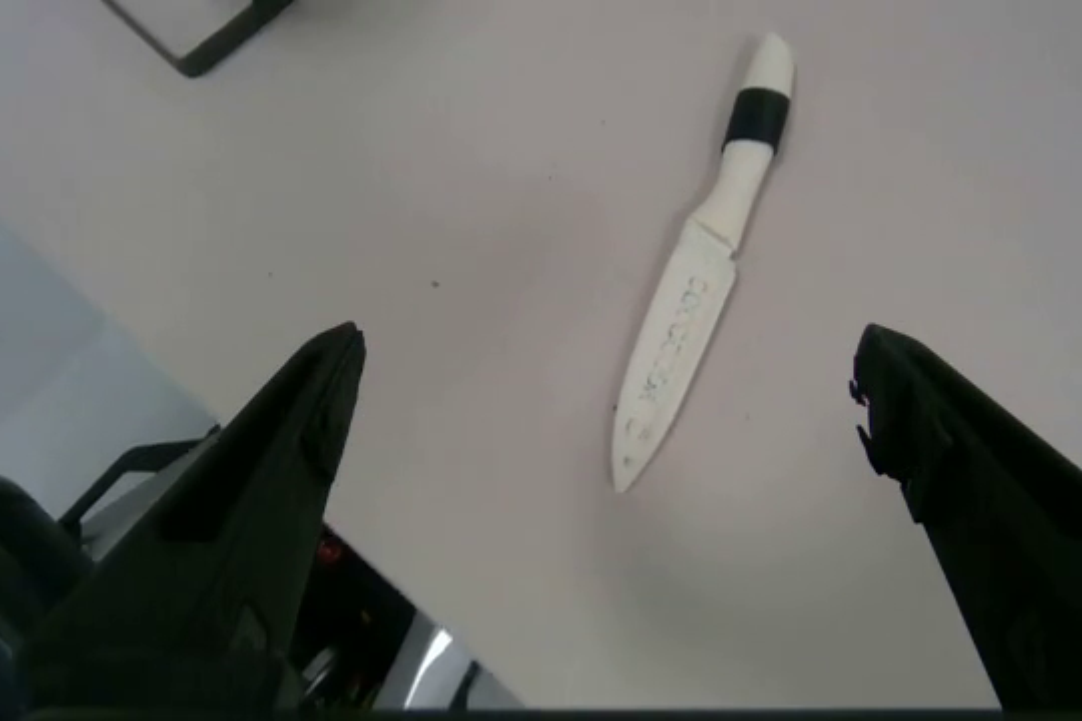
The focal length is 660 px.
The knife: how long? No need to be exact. I'd put the knife at 187 mm.
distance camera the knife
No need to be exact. That's 254 mm.
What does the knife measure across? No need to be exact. Approximately 26 mm.
